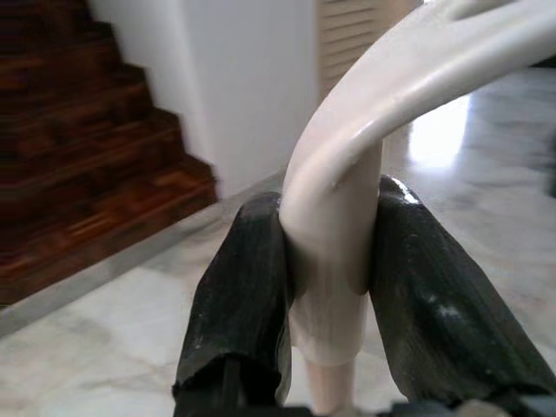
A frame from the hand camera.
closest between the point at (90, 390) and the point at (276, 230) = point at (276, 230)
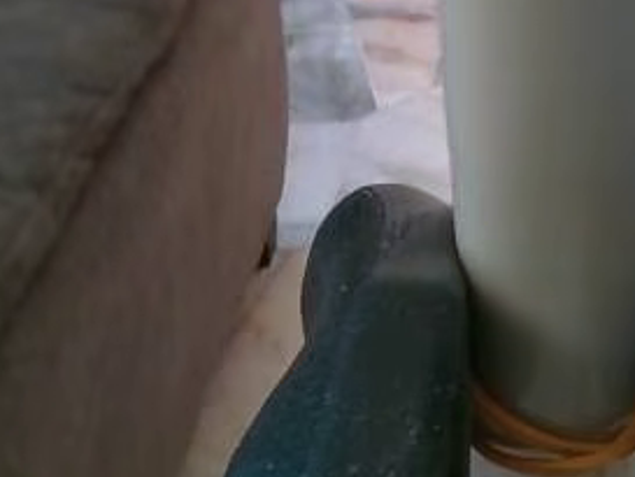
closest between the point at (152, 236) and the point at (487, 340) = point at (487, 340)
